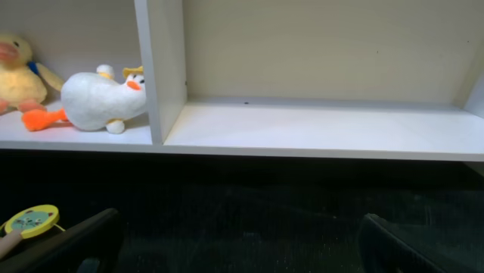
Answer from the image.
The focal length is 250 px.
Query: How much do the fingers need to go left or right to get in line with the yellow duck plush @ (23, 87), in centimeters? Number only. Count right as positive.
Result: -34.1
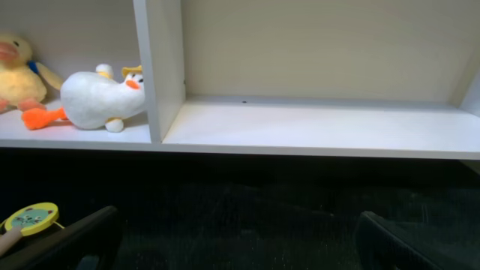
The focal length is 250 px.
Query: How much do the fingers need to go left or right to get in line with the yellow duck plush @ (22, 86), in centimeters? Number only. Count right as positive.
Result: -34.1
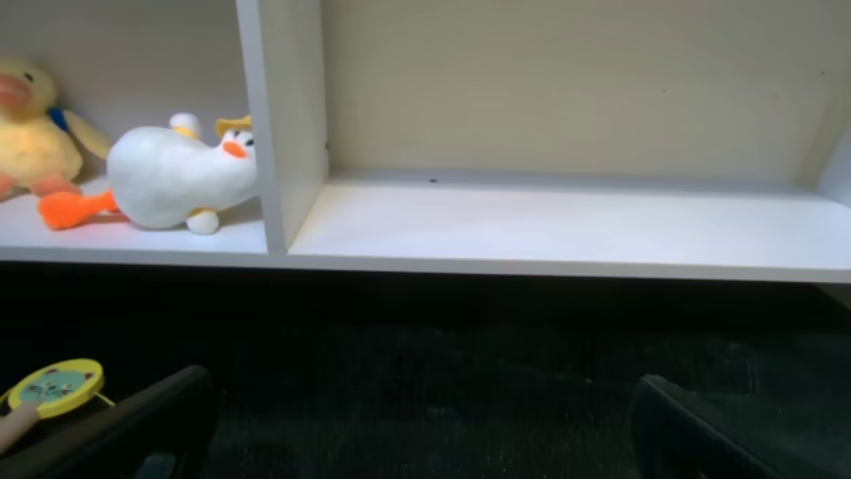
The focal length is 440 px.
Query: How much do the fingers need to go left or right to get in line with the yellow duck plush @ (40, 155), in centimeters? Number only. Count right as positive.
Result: -34.1
